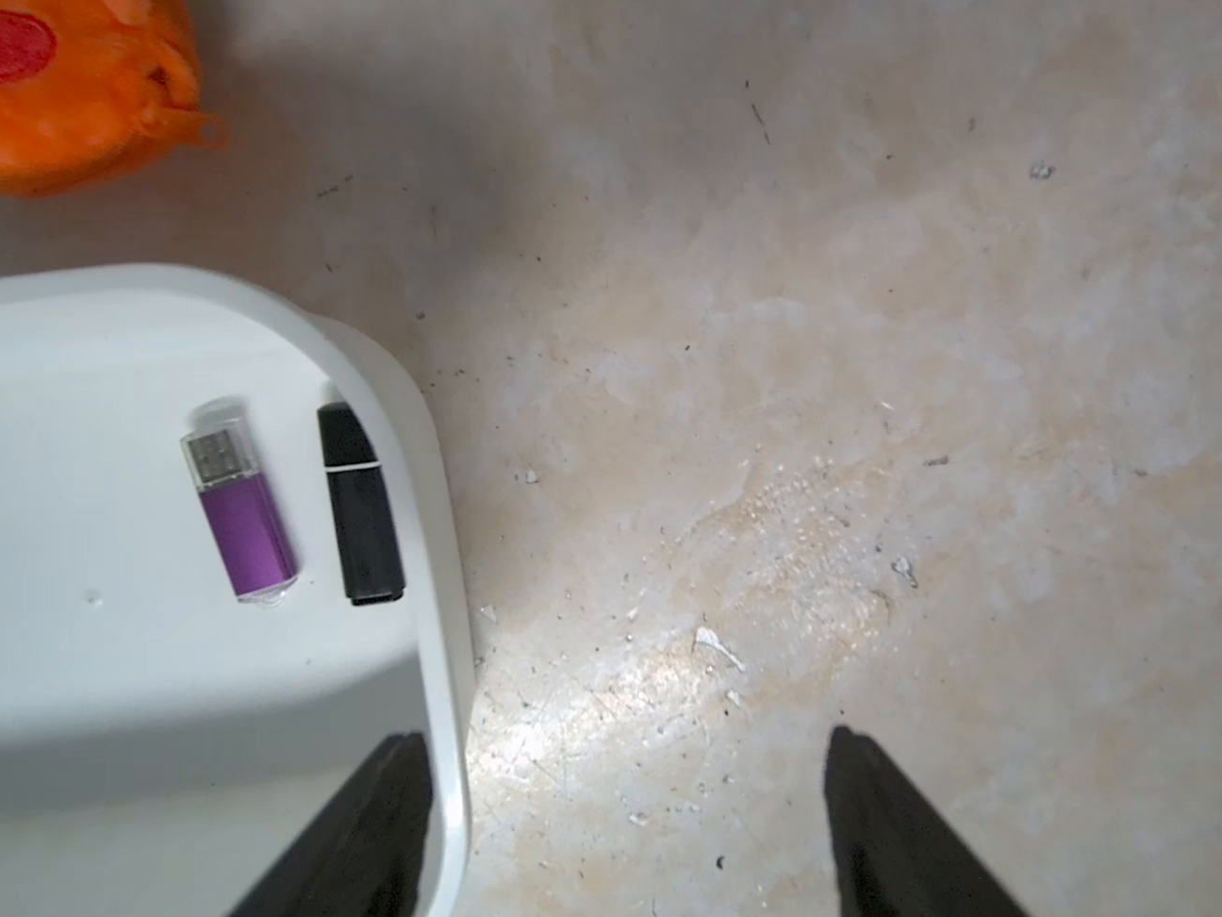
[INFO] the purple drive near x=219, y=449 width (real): 0.020 m
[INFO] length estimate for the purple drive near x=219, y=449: 0.051 m
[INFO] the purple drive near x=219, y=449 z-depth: 0.187 m
